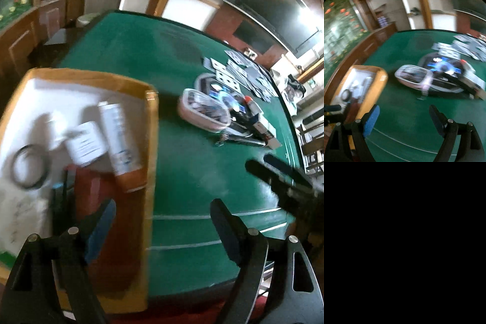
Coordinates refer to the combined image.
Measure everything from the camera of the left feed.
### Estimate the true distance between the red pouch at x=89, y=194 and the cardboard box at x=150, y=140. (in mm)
99 mm.

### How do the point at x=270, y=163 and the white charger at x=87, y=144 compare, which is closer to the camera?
The white charger at x=87, y=144.

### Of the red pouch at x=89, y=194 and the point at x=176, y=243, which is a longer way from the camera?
The point at x=176, y=243.

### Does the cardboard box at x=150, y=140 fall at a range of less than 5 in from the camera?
No.

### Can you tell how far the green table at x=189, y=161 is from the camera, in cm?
24.7 cm.

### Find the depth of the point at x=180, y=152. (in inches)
9.7 in.

